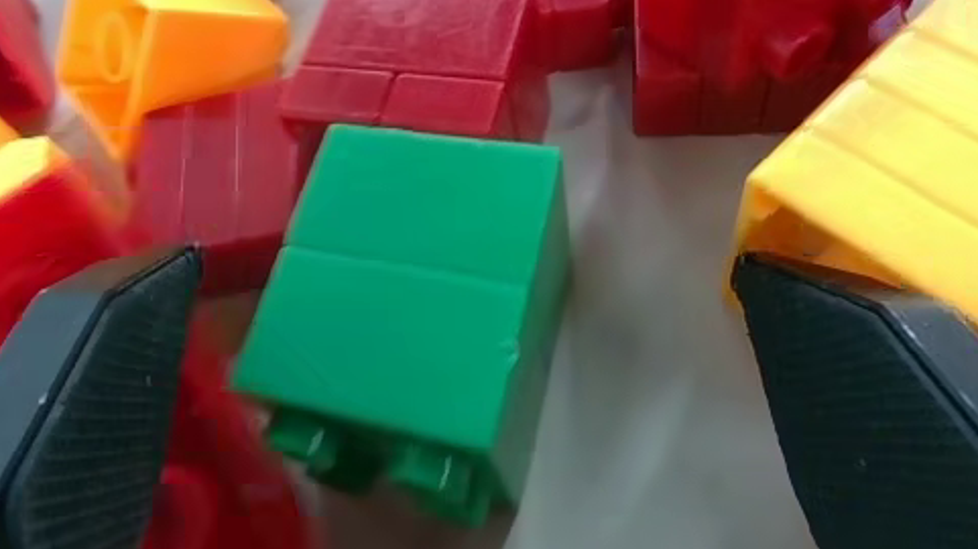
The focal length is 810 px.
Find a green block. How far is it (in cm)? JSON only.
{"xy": [413, 314], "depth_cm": 9.2}
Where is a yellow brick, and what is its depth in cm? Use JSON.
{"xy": [934, 173], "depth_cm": 9.1}
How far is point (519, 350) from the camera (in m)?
0.089
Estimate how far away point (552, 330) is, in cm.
11.0
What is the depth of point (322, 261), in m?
0.099
